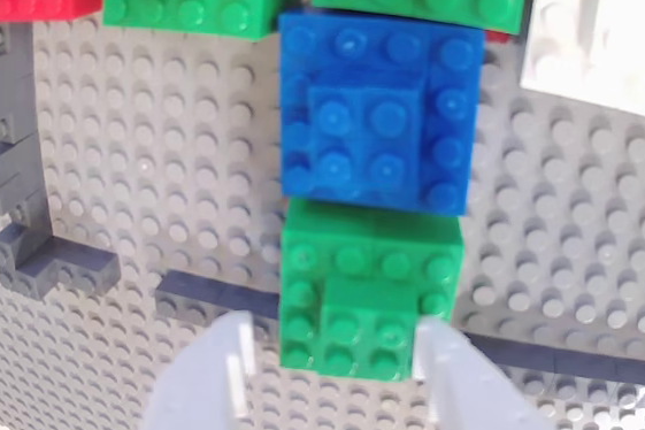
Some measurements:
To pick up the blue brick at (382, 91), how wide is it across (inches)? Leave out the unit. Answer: 1.2
